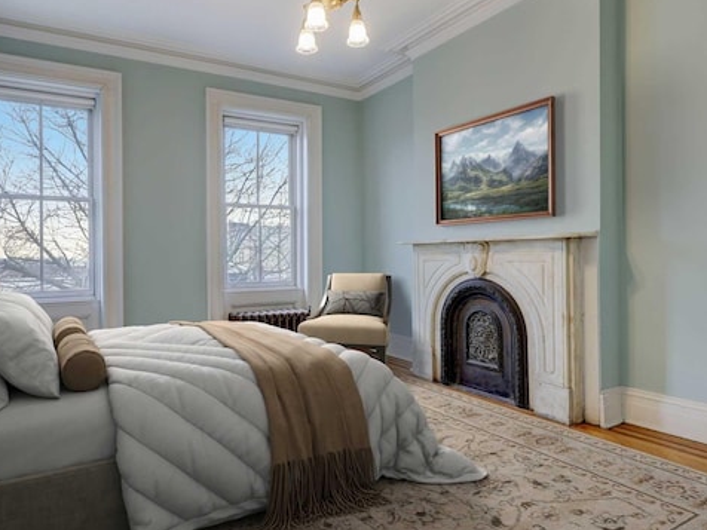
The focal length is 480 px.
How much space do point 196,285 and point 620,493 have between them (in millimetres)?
3558

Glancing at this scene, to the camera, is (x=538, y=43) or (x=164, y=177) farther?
(x=164, y=177)

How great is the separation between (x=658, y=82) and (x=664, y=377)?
1772 millimetres

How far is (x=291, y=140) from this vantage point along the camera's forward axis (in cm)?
517

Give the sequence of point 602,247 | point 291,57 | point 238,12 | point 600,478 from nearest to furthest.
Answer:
point 600,478 → point 602,247 → point 238,12 → point 291,57

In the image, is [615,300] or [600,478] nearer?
[600,478]

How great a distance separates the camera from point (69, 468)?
1.51 meters

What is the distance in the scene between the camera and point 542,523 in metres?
1.93

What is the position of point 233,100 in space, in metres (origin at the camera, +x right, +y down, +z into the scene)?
(-1.18, -1.62, 4.60)

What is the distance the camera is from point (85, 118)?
4.06 m

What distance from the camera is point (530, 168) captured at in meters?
3.48

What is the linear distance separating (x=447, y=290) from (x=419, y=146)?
1.34 meters

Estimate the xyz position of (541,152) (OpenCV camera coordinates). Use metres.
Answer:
(1.28, -0.78, 3.41)

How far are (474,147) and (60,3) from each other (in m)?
3.37

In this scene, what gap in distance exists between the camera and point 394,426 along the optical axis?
7.12ft

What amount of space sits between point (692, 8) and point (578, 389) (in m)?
2.33

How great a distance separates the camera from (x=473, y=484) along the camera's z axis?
223 centimetres

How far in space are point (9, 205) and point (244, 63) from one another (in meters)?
2.48

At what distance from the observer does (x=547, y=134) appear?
3366 mm

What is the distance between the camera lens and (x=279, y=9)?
12.0 ft

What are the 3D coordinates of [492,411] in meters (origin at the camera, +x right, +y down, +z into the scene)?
(0.92, 0.98, 3.31)

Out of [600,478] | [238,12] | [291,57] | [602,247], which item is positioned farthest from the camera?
[291,57]
